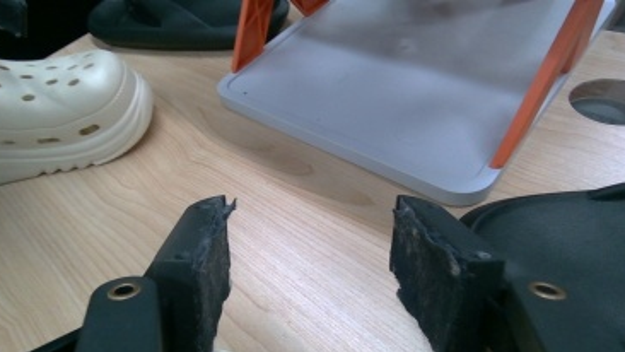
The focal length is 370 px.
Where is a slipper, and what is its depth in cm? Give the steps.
Pixel: (24, 120)
Edges: (18, 62), (41, 174)
Size in pixels = sqrt((41 - 18)**2 + (174 - 62)**2) = 114 px
True size ~ 9.3 cm
Distance = focal length * true size / size in pixels = 370 * 9.3 / 114 = 30.2 cm
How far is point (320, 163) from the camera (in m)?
0.270
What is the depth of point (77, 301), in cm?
23.8
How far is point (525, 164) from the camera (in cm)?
23.4
